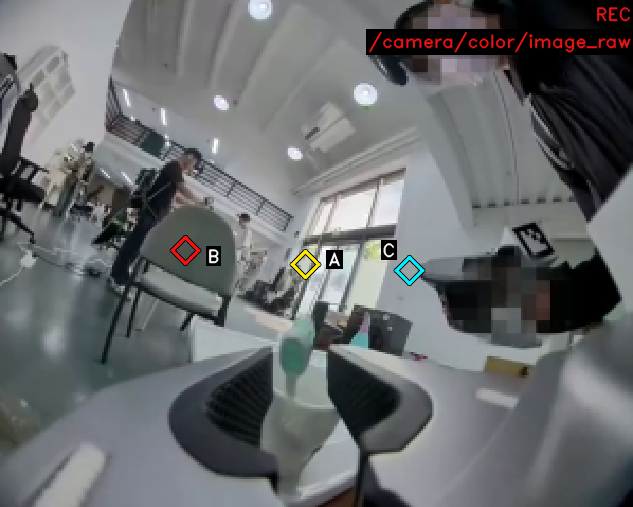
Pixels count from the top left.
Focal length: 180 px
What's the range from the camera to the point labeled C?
2.72 meters
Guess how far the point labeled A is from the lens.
5.73 meters
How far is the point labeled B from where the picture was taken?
0.57 meters
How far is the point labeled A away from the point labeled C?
3.55 meters
